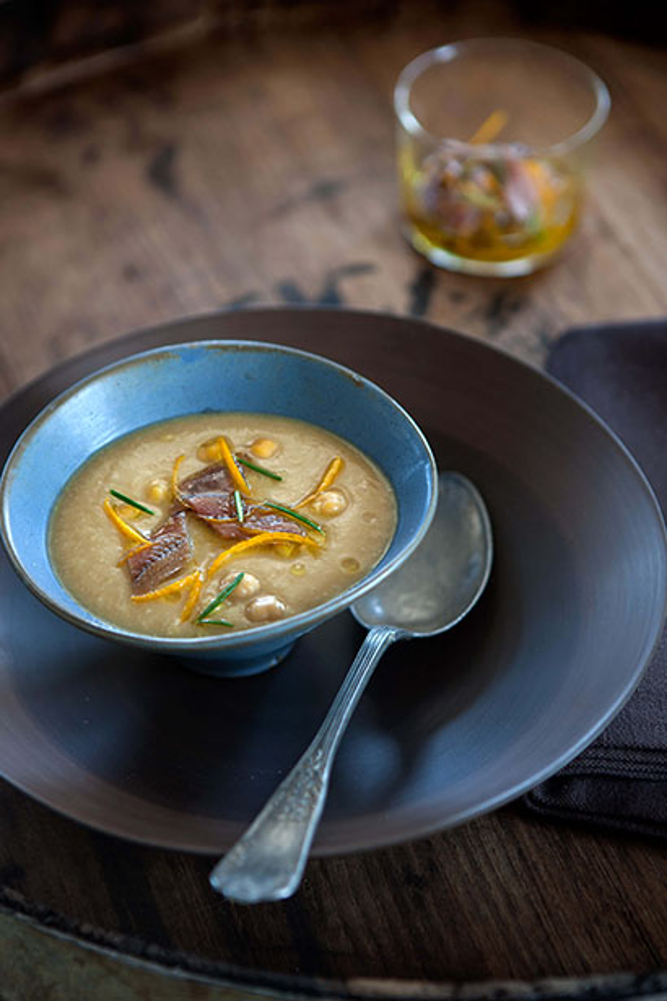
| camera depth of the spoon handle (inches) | 19.4 |
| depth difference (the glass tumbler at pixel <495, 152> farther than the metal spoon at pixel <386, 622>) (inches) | 5.9 |
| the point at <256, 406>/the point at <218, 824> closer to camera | point at <218, 824> |
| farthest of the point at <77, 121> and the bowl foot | point at <77, 121> |
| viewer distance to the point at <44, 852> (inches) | 20.6 |
